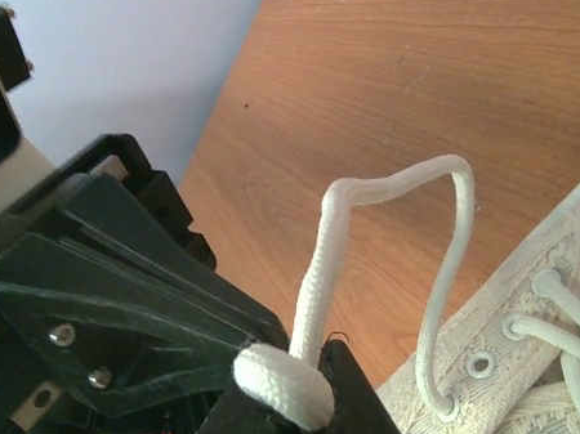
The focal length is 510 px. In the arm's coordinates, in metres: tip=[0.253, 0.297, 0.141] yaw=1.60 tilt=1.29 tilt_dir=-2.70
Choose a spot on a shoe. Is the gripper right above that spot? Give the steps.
Shoe: pixel (496, 401)
Spot straight below the gripper: (543, 421)
Offset right in the image: about -0.009 m
Offset up in the image: about 0.006 m
Image right, in the arm's axes = (cos(yaw), sin(yaw)) = (cos(1.60), sin(1.60)) = (-0.029, 1.000)
Image up, in the arm's axes = (-sin(yaw), cos(yaw)) = (-1.000, -0.029)
Move = offset right * image right + offset up * image up = -0.009 * (-0.029, 1.000) + 0.006 * (-1.000, -0.029) = (-0.006, -0.009) m
Goal = tip + move = (0.253, 0.297) + (-0.006, -0.009) = (0.247, 0.288) m
Length of the move = sqrt((-0.006)^2 + (-0.009)^2) = 0.011 m
Lined up (within 0.02 m)? 0.011 < 0.02, so yes
